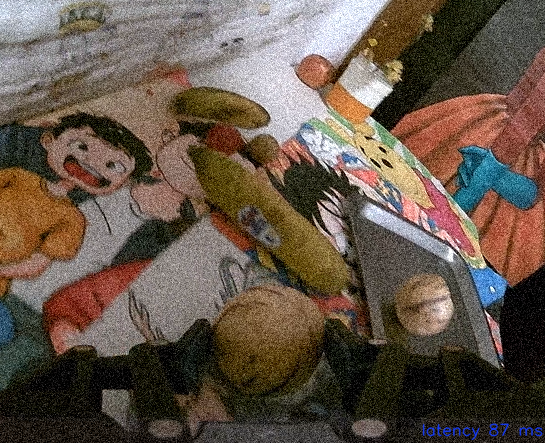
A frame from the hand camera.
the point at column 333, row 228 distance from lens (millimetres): 313
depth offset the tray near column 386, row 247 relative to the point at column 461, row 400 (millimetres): 285
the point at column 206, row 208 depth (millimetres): 236
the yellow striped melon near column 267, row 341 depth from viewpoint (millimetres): 130
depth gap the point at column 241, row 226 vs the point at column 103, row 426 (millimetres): 180
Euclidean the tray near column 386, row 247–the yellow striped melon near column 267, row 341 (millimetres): 248
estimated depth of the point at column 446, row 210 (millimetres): 566
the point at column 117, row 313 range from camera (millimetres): 149
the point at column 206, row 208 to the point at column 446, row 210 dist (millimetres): 485
